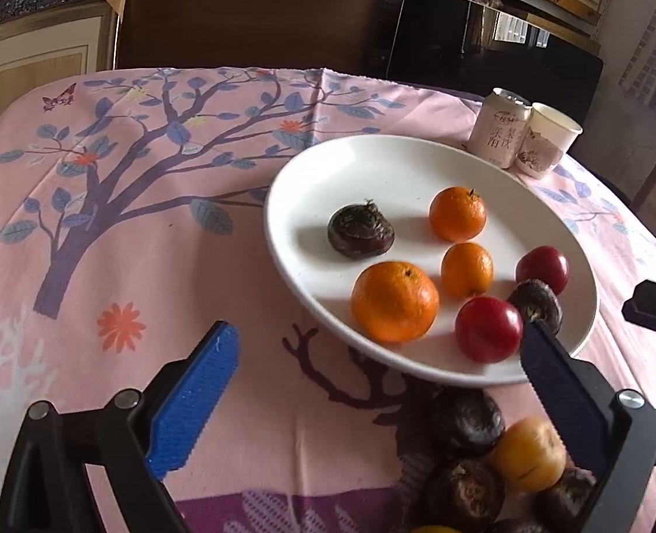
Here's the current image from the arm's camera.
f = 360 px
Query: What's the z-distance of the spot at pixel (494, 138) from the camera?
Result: about 37.0 cm
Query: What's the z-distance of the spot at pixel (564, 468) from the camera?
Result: about 14.2 cm
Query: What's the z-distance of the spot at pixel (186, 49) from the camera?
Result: about 88.0 cm
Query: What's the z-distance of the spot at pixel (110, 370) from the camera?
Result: about 16.4 cm
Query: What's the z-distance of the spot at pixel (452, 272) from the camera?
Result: about 22.1 cm
